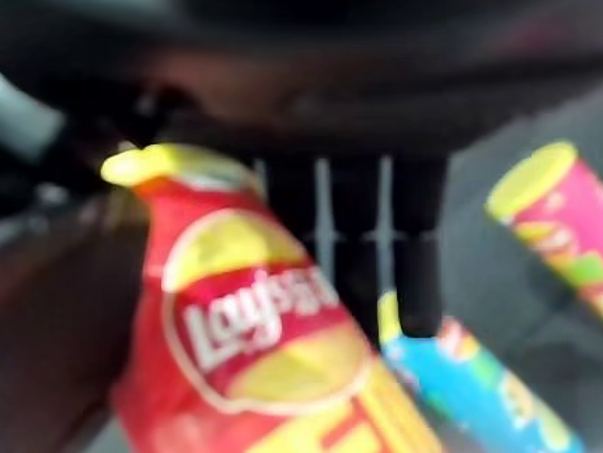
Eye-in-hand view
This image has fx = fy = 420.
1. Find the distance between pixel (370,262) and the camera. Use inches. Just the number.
4.7
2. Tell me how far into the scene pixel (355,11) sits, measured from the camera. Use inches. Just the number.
1.9
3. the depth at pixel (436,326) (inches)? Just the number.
4.6
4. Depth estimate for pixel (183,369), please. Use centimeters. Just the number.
6.8
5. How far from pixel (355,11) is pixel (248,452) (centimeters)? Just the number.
6.0
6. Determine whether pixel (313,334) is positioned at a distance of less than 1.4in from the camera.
Nope.
